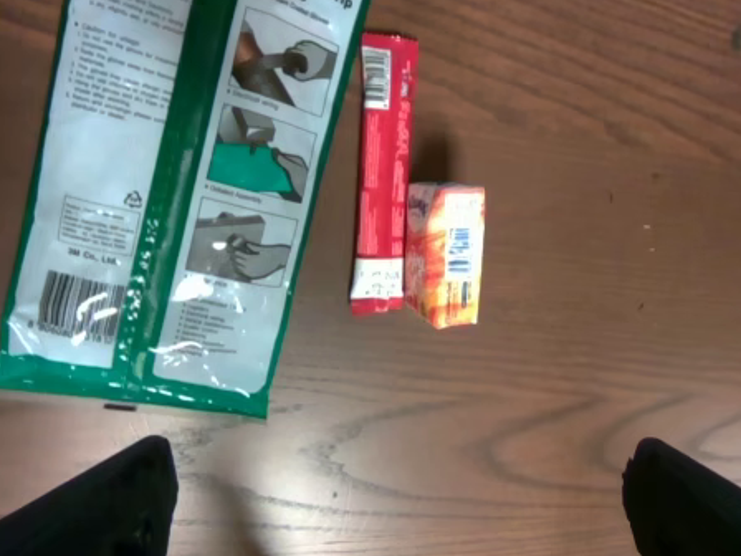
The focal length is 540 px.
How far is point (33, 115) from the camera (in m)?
0.255
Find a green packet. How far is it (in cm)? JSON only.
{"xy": [199, 80], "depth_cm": 26.0}
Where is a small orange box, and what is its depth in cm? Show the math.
Location: (445, 204)
Edge pixels: (442, 328), (446, 184)
Span in the image = sqrt((446 - 442)^2 + (328 - 184)^2) = 144 px
Physical span ≈ 7.5 cm
Depth = focal length * physical span / span in the image = 540 * 7.5 / 144 = 28.1 cm
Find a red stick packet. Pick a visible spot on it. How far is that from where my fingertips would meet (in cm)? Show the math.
Where the fingertips would meet: at (391, 467), depth ≈ 9.5 cm
Red stick packet: at (389, 50), depth ≈ 29.3 cm
Forward = object depth - fingertip depth = 29.3 - 9.5 = 19.8 cm
Right of the fingertips ≈ -0.3 cm
Down from the fingertips ≈ -15.8 cm
Total distance = sqrt(forward^2 + right^2 + down^2) = sqrt(19.8^2 + (-0.3)^2 + (-15.8)^2) = 25.3 cm
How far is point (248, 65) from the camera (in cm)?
26.4
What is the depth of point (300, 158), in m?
0.284
